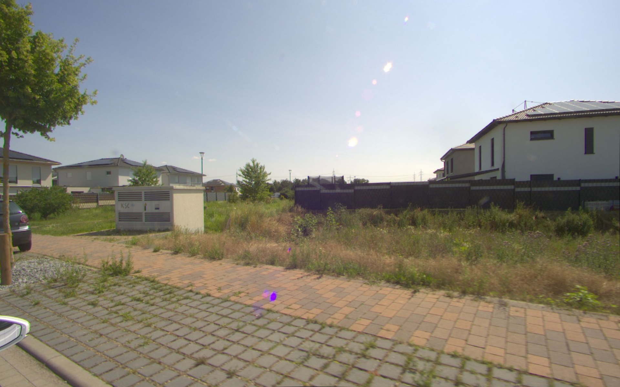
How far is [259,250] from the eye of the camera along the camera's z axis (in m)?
6.84

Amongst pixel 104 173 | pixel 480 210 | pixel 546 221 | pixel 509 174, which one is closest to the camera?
pixel 546 221

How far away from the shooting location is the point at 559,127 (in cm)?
2208

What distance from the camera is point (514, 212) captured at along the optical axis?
63.7 feet

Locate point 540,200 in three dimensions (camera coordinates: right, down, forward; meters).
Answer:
(14.09, 0.06, 19.40)

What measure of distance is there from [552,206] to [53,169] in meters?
52.8

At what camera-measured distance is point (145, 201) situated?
1260 centimetres

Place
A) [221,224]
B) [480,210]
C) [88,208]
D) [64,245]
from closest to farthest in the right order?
[64,245] → [221,224] → [480,210] → [88,208]

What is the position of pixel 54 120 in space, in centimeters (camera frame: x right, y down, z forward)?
(-529, -157, 656)

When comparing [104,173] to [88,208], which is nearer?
[88,208]

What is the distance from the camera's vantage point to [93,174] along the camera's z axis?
1935 inches

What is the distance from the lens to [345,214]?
21.6 metres

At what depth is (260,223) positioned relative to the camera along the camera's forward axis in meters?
16.5

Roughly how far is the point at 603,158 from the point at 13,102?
29.8 m

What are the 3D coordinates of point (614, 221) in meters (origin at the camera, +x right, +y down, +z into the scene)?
(16.67, 1.17, 17.40)

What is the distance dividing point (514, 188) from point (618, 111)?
9.11 metres

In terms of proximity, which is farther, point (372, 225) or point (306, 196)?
point (306, 196)

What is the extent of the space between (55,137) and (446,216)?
63.0ft

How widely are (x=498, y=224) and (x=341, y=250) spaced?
1499 cm

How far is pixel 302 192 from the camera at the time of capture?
23.8m

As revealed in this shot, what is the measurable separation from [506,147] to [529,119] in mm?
2169

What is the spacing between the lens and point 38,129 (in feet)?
21.8
